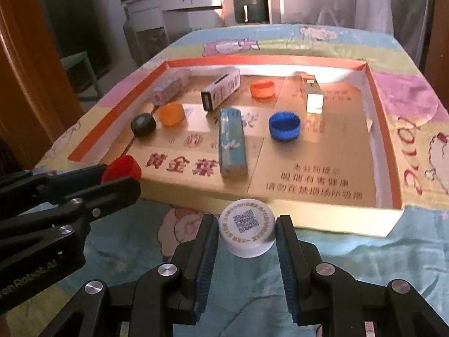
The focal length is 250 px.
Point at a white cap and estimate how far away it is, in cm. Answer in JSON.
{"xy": [247, 222], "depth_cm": 12.0}
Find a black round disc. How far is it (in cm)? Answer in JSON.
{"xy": [144, 123], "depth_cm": 26.0}
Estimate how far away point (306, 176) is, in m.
0.20
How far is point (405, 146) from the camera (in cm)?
21.6
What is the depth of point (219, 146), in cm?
22.3
